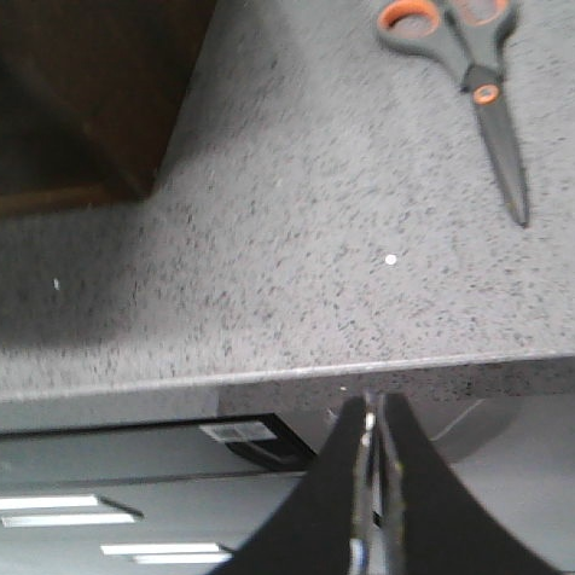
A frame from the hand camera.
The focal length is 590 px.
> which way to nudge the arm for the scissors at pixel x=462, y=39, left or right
My answer: right.
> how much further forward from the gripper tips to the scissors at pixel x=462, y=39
The scissors at pixel x=462, y=39 is 10.0 in ahead.
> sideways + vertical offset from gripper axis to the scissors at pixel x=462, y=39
Go 2.0 in right and 3.1 in up.
